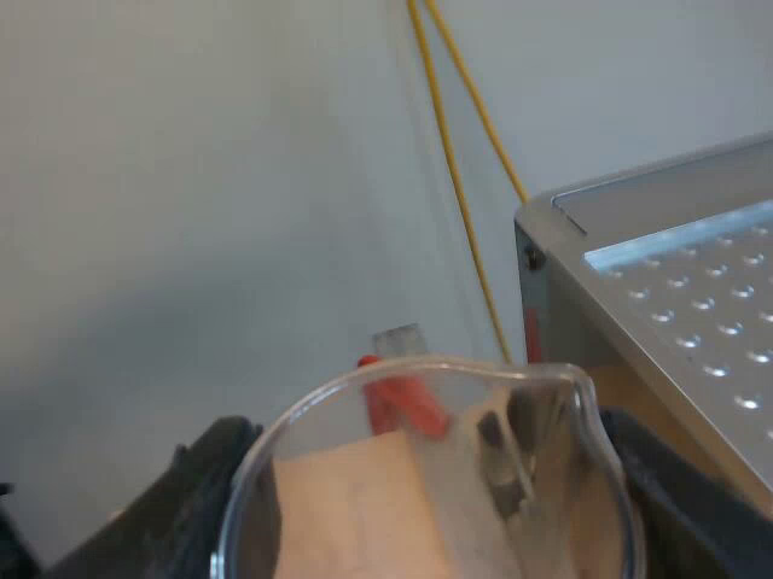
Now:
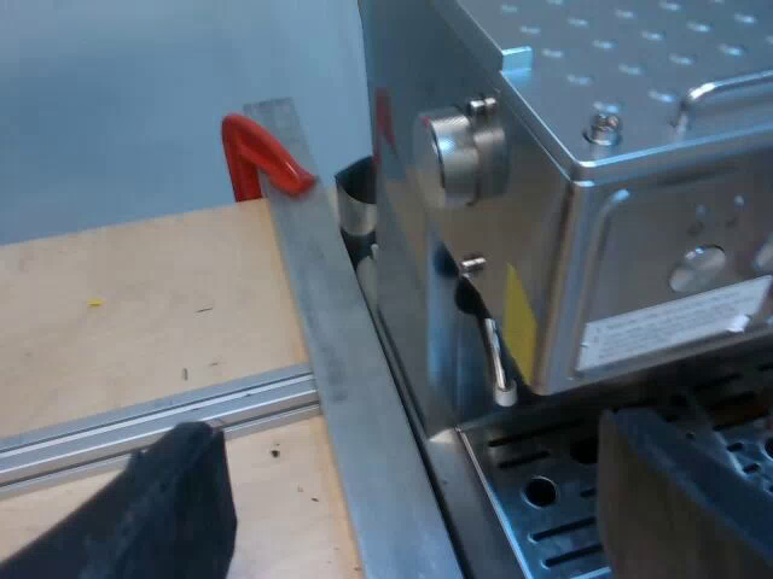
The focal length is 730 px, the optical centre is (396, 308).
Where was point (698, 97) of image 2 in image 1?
out of view
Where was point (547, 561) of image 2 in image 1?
out of view
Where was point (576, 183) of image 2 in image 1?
out of view
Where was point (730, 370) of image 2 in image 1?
out of view
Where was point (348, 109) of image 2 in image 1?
[453, 298]
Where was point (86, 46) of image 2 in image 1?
[212, 270]
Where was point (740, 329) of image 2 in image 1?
out of view
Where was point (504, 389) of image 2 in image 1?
out of view
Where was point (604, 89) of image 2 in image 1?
out of view
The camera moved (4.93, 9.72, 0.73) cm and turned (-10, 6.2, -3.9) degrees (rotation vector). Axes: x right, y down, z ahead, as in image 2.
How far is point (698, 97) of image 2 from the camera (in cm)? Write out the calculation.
Same point in image 1: out of view, so can't triangulate
Estimated depth ≈ 19.9 cm
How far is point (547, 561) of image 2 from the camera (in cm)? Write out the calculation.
Same point in image 1: out of view, so can't triangulate
Estimated depth ≈ 39.1 cm
